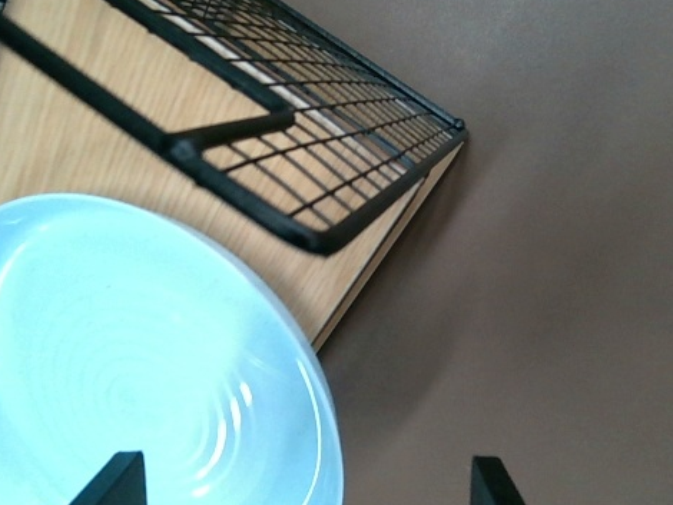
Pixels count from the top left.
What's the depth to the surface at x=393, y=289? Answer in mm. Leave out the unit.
356
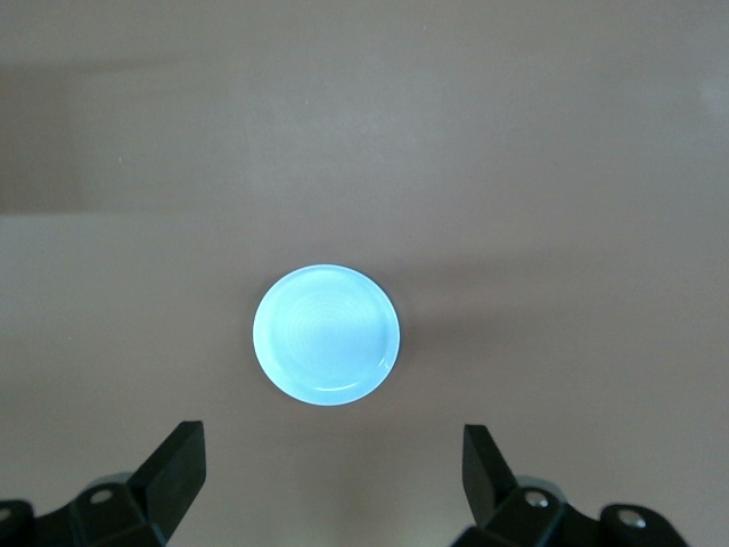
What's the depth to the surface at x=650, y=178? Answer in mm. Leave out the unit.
535
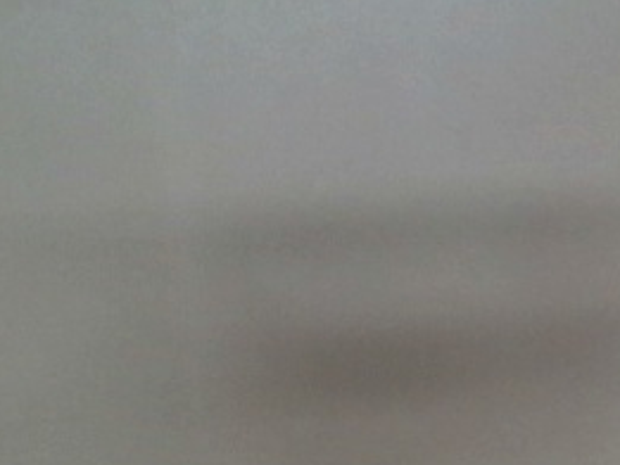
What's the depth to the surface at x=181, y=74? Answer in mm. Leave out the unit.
583
